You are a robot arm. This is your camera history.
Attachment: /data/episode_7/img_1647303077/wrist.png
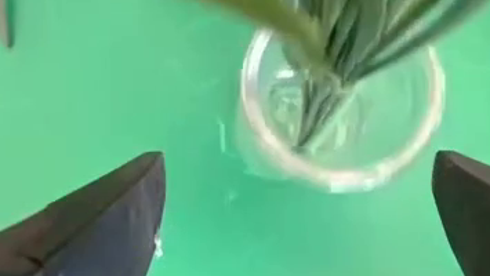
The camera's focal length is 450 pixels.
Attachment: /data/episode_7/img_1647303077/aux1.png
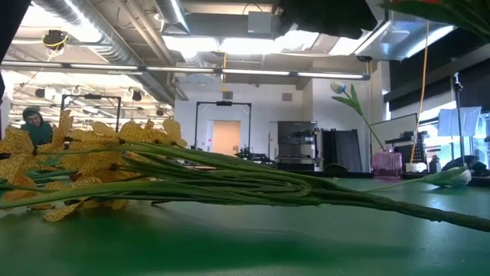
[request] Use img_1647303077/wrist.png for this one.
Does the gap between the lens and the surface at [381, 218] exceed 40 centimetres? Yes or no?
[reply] no
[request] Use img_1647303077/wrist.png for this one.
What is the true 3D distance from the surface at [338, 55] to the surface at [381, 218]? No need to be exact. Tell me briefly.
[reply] Around 13 centimetres.
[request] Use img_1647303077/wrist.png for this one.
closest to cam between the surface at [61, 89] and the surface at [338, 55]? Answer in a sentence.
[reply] The surface at [338, 55] is the nearer one.
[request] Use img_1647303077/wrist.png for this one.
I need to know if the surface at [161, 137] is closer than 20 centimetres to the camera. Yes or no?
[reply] no
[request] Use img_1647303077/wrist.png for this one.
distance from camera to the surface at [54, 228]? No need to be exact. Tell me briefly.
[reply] 7 centimetres.
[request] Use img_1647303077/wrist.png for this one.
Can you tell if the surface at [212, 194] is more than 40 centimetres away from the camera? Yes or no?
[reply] no
